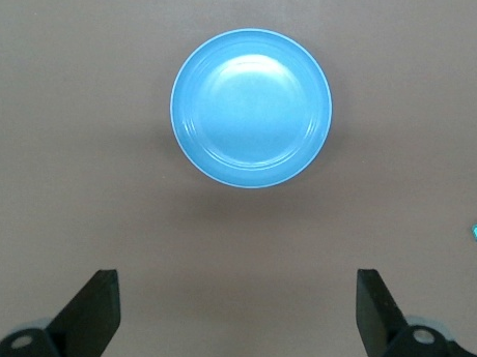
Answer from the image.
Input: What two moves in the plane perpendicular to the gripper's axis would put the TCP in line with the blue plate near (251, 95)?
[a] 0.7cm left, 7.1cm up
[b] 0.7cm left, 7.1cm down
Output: [a] 0.7cm left, 7.1cm up
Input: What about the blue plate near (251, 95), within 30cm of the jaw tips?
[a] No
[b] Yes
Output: [a] No
